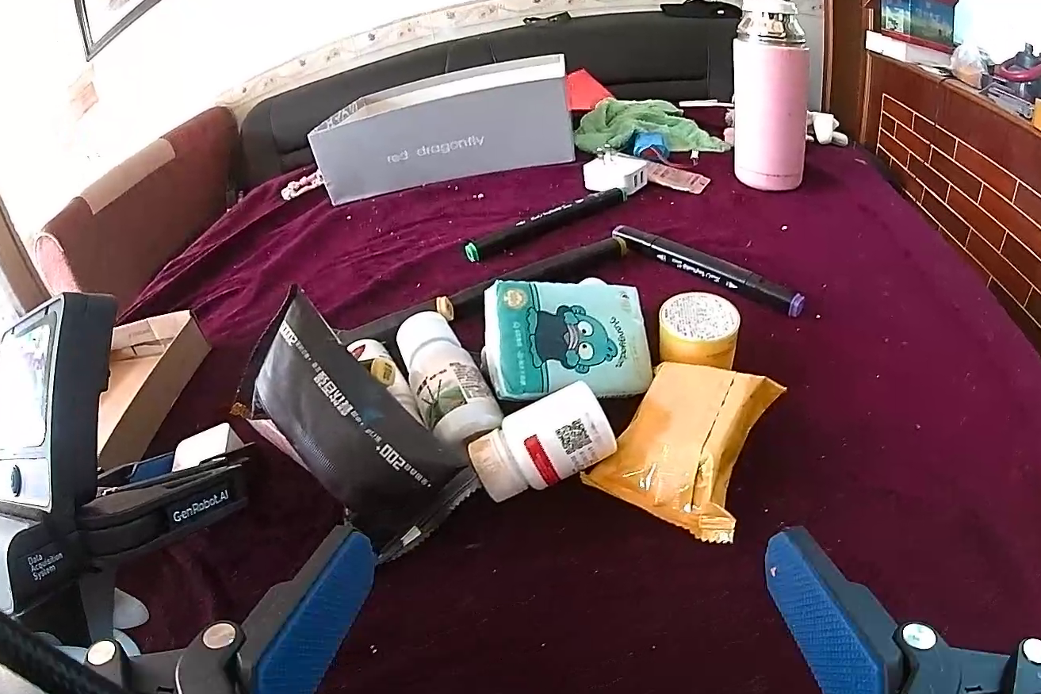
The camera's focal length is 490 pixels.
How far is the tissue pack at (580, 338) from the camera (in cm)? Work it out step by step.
Actual size ≈ 7.7 cm
Edge pixels: (485, 340), (647, 338)
Size in the image = √((647 − 485)² + (340 − 338)²) = 162 px
Distance = focal length × actual size / size in the image = 490 × 7.7 / 162 = 23.3 cm
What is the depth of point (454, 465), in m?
0.185
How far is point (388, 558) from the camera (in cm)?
19.0
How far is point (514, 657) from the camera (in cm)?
16.0
